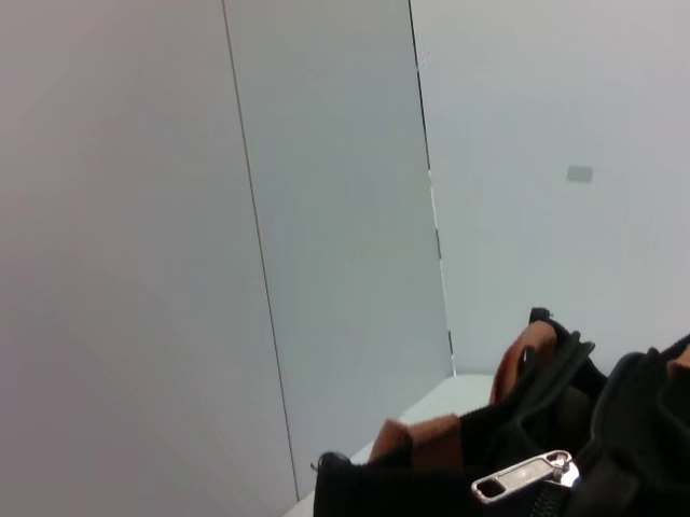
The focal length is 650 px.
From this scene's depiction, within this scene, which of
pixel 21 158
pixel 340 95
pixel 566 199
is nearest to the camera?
pixel 21 158

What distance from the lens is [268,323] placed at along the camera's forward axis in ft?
2.01

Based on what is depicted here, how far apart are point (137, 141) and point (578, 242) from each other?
581 mm

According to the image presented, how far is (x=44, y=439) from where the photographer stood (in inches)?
16.64

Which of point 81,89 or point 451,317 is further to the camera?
point 451,317

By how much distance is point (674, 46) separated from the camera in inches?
29.57

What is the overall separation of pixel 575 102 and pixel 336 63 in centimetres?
30.6

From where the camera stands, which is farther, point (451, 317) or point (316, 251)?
point (451, 317)

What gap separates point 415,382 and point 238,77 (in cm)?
46.0

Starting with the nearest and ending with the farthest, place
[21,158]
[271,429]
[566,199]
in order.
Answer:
[21,158] < [271,429] < [566,199]

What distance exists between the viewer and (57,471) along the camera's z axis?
16.89 inches

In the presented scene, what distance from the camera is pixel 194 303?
0.54 m

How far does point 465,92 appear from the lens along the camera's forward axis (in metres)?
0.88

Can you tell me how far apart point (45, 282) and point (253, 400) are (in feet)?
0.75

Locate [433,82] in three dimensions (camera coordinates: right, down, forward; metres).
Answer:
(0.130, -0.243, 0.893)

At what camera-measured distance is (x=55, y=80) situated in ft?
1.44

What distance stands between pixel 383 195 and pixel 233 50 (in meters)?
0.28

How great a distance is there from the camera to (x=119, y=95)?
0.48 meters

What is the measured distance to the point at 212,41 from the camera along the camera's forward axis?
56.6 centimetres

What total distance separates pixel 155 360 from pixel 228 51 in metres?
0.28

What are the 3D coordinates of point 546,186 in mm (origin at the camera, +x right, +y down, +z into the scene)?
(269, -97, 853)

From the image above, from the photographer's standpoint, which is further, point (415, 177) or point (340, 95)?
point (415, 177)

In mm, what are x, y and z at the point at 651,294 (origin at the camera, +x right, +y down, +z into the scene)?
(385, 41, 813)
